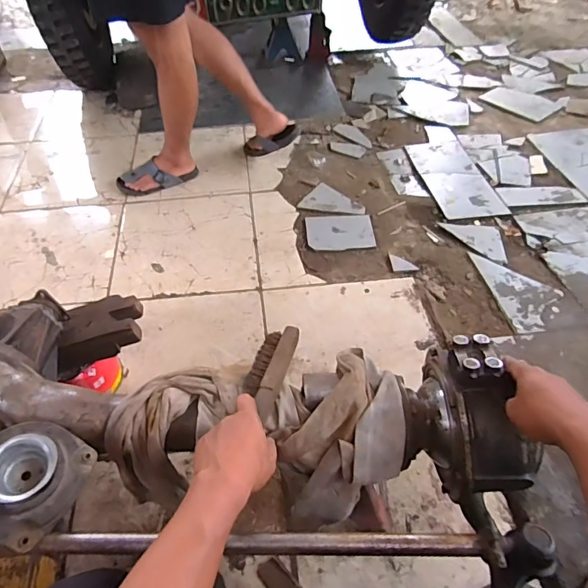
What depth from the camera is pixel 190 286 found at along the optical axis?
44.27 inches

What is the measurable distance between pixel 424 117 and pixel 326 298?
92.8cm

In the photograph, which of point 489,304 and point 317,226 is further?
point 317,226

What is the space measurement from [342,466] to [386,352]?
489 millimetres

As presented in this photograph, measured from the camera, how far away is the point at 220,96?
1.70 m

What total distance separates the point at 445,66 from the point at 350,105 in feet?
1.67

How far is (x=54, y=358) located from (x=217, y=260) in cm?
53.9

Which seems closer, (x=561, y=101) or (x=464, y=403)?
(x=464, y=403)

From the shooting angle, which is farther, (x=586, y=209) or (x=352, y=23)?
(x=352, y=23)

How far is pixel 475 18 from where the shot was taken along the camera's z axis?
2.21m

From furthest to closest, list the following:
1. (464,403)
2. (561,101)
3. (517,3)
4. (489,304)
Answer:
(517,3), (561,101), (489,304), (464,403)

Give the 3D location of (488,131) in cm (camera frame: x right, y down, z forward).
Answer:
(66.1, -56.6, 157.9)

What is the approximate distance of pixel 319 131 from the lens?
1540 millimetres

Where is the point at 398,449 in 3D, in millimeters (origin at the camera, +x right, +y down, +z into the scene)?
(121, 188, 549)

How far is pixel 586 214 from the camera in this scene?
1306 millimetres

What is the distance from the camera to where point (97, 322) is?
79.8 cm

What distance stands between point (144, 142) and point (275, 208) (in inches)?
22.51

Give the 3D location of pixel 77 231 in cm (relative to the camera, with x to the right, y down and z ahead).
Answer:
(-64.4, -18.7, 122.3)

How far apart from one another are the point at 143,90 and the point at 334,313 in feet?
3.79

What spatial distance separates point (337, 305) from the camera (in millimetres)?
1097

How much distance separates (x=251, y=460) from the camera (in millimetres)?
451

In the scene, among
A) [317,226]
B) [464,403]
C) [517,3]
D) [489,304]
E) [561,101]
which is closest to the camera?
[464,403]

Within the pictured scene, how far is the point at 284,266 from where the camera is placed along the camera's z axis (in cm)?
118.1
